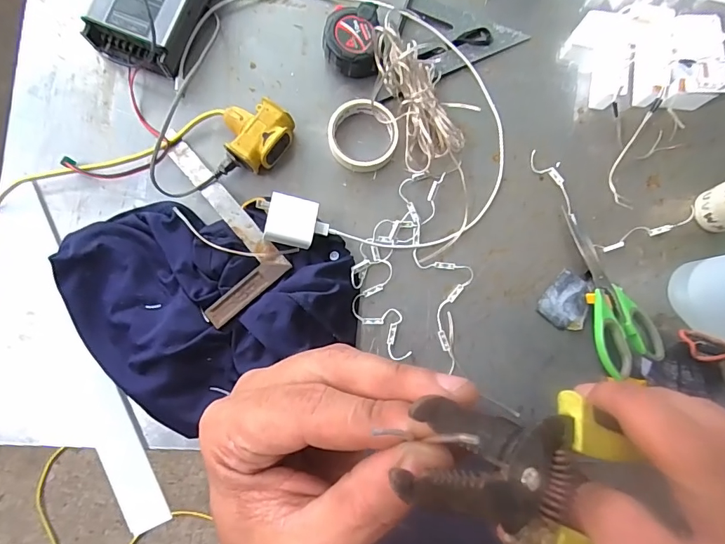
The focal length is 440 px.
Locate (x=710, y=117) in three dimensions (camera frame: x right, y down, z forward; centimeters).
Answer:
(48.7, -21.6, 60.3)

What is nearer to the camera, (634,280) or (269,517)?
(269,517)

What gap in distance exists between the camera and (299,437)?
140mm

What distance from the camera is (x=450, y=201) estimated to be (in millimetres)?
580

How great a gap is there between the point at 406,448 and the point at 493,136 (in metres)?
0.549

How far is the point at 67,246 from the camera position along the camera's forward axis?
0.520m

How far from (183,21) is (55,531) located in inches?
55.67

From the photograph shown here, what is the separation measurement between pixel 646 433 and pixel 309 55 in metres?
0.594

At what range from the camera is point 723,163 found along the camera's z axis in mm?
604

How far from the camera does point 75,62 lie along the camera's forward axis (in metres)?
0.578

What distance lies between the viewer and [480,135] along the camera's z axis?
0.597m

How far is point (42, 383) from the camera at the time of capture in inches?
21.67

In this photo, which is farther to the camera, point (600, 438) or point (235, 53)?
point (235, 53)

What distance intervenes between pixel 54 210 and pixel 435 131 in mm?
496

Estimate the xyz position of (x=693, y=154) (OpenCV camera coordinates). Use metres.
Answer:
(0.466, -0.166, 0.608)

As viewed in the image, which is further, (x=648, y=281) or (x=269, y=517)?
(x=648, y=281)

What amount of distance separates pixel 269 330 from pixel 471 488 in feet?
1.311

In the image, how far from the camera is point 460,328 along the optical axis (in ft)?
1.811

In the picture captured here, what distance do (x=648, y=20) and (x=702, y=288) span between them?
38.2 centimetres

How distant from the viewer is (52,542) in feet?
4.070

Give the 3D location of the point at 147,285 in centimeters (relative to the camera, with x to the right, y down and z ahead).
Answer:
(-25.8, 1.6, 52.6)
